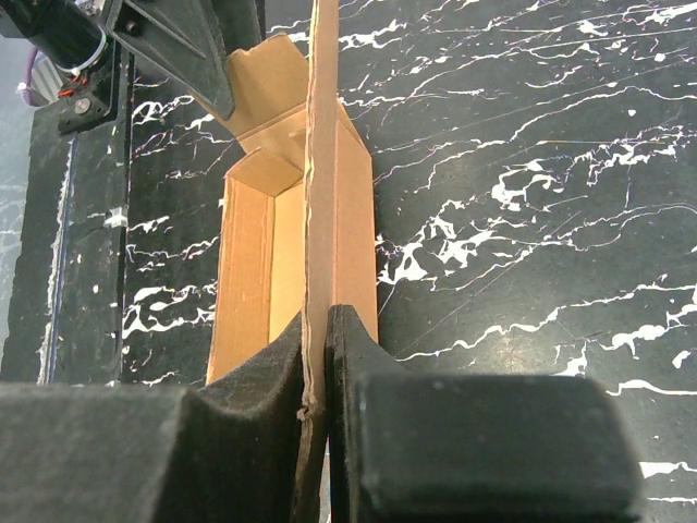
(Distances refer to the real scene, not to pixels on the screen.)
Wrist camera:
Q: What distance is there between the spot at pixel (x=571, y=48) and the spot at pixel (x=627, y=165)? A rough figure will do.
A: roughly 11 cm
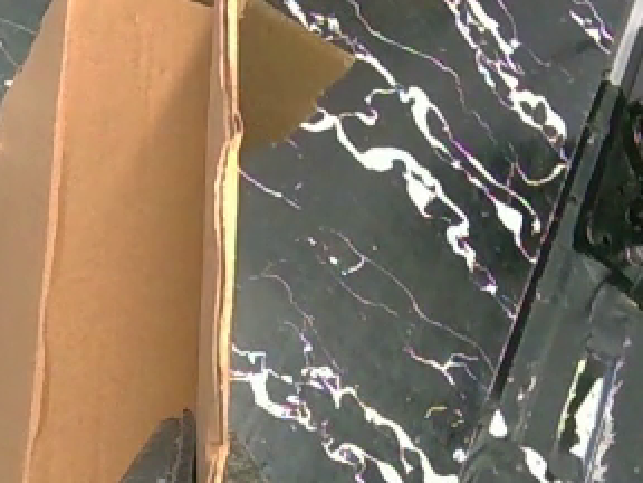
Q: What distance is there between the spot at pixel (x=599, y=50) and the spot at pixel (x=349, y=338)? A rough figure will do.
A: roughly 29 cm
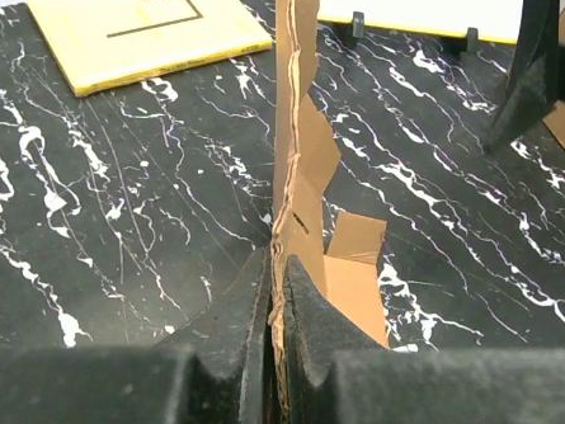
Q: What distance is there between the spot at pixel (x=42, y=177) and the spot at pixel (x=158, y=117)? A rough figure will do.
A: roughly 12 cm
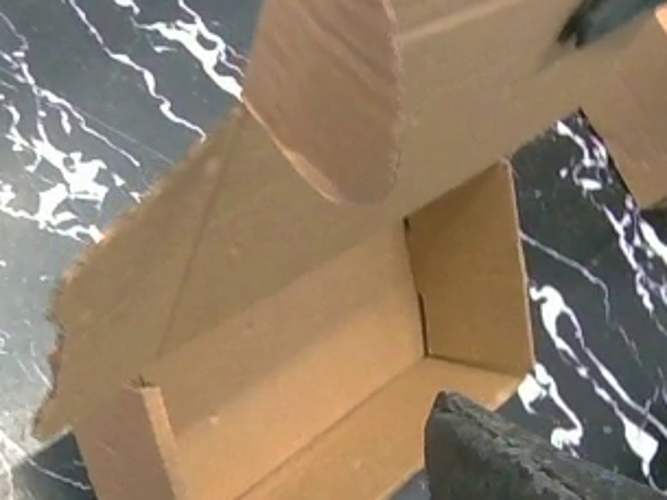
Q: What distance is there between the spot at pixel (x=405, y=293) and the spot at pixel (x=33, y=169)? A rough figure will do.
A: roughly 17 cm
